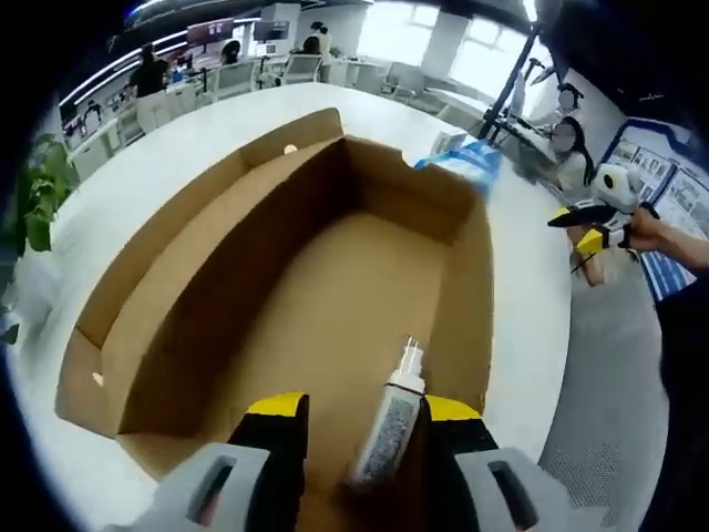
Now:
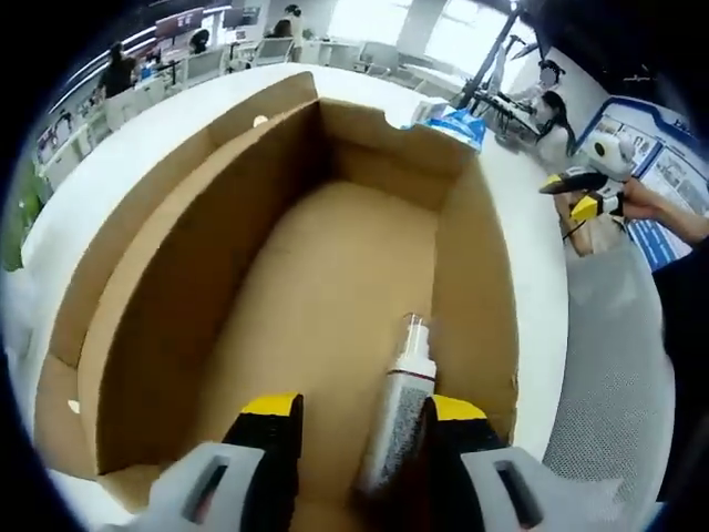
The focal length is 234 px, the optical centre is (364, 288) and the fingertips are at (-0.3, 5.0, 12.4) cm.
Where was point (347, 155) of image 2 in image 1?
[369, 189]
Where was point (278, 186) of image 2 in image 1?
[305, 215]
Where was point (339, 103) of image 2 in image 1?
[362, 141]
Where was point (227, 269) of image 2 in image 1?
[254, 287]
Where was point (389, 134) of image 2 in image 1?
[405, 172]
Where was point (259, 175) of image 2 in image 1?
[291, 206]
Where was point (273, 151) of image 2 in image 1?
[302, 183]
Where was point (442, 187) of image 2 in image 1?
[454, 222]
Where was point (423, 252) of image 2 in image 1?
[431, 282]
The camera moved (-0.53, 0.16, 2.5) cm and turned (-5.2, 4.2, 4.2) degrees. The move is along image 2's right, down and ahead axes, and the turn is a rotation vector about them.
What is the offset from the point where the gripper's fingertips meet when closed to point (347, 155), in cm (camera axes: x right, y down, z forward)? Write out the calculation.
Same point in image 1: (369, 189)
Lens distortion: too large to triangulate
Depth by eye ≈ 20.3 cm
Right of the camera ≈ -1.7 cm
Down from the camera ≈ -13.1 cm
From the fingertips = (right, down, depth) - fingertips = (-1.7, -13.1, 20.3) - (-0.3, 5.0, 12.4) = (-1.4, -18.1, 7.9) cm
Between the fingers? no
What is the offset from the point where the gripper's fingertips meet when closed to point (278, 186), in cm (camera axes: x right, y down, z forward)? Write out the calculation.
Same point in image 1: (305, 215)
Lens distortion: too large to triangulate
Depth by eye ≈ 16.3 cm
Right of the camera ≈ -6.8 cm
Down from the camera ≈ -8.0 cm
From the fingertips = (right, down, depth) - fingertips = (-6.8, -8.0, 16.3) - (-0.3, 5.0, 12.4) = (-6.5, -13.0, 3.9) cm
Between the fingers? no
